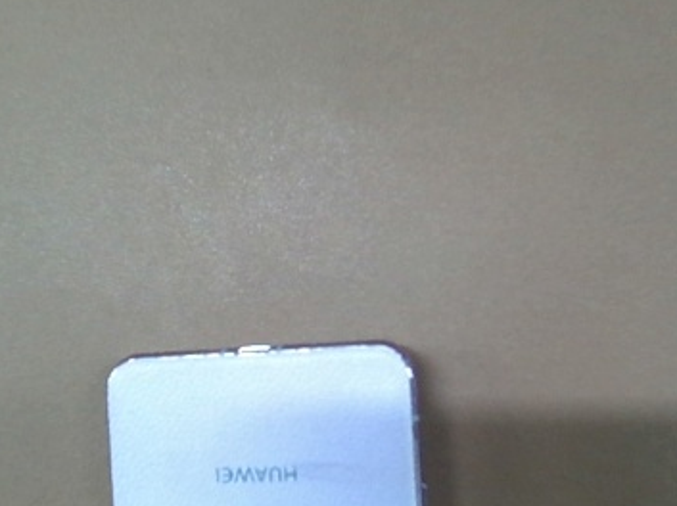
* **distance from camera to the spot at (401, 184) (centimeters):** 19
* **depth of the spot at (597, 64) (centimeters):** 19
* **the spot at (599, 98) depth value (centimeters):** 19
